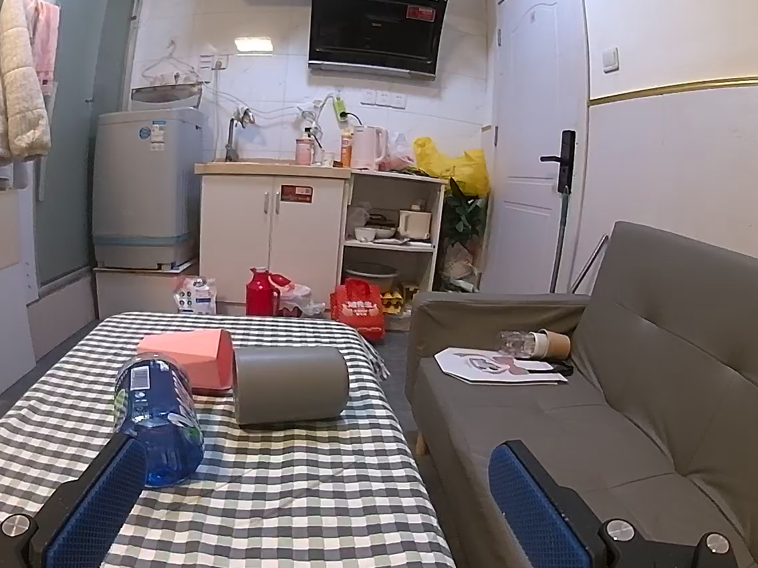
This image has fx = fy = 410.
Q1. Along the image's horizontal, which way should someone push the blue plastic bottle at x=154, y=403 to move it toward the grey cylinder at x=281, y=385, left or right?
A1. Right

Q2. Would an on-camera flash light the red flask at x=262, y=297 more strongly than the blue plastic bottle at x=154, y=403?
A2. No

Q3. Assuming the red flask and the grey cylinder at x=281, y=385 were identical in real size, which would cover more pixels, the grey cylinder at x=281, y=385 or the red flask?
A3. The grey cylinder

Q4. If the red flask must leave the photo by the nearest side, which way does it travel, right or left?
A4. Left

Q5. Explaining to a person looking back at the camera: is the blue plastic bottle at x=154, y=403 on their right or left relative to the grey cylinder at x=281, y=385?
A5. Right

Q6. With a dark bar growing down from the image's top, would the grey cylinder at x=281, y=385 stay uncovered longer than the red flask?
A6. Yes

